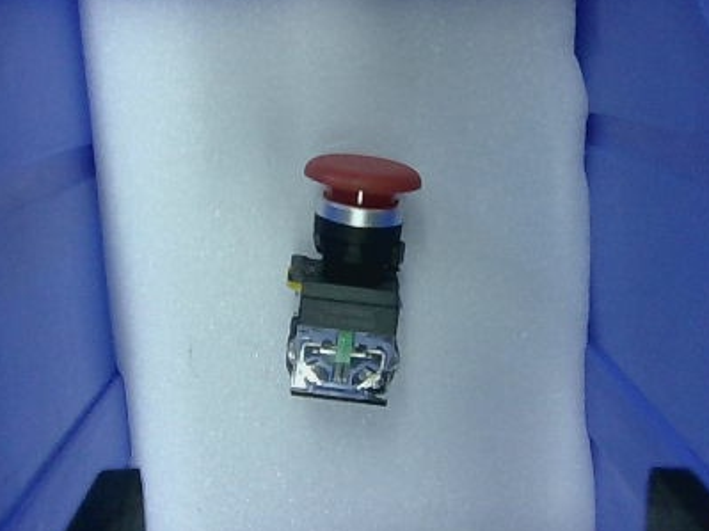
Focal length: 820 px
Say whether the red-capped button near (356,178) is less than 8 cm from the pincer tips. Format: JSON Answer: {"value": false}
